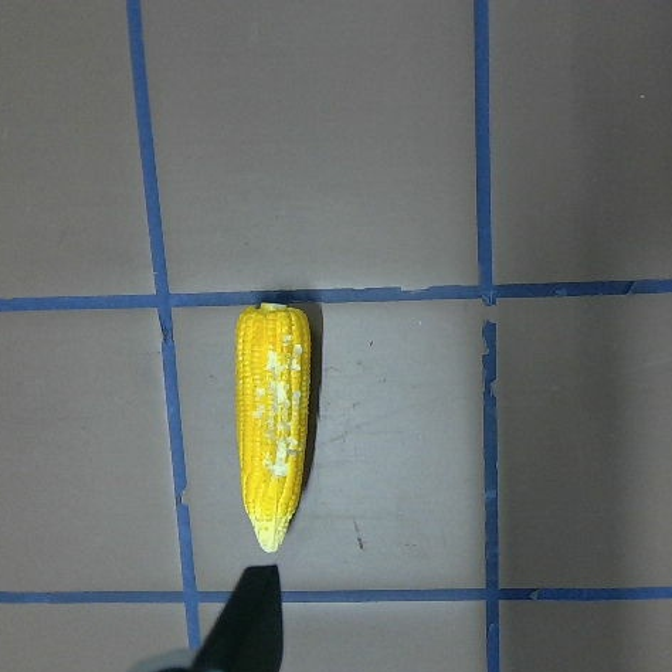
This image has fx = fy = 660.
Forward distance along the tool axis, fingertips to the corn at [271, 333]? approx. 29.3 cm
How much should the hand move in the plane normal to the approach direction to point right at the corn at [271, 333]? 11.9 cm left, then 3.1 cm up
